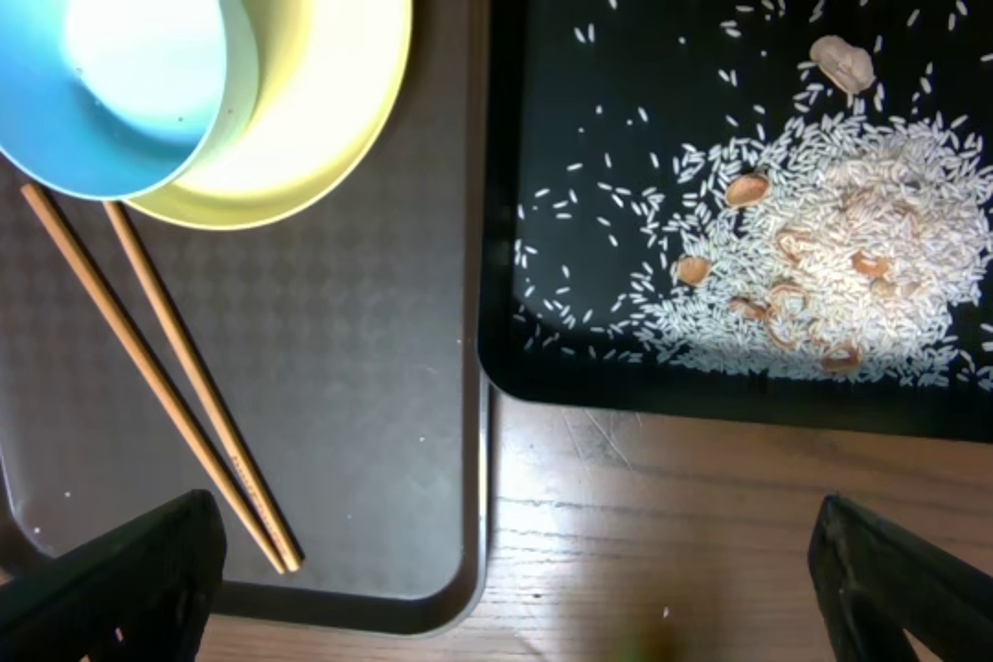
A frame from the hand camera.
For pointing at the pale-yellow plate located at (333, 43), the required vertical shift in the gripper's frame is up.
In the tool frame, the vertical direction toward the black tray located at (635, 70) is up.
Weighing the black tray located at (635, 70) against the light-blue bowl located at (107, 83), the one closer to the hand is the black tray.
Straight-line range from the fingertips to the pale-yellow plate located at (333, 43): 244mm.
